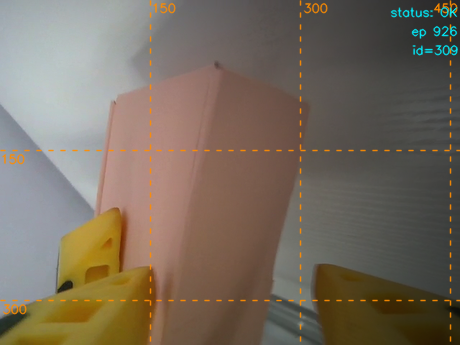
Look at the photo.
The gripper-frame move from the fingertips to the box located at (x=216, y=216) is 6 mm to the left, 22 mm up and 4 mm forward.
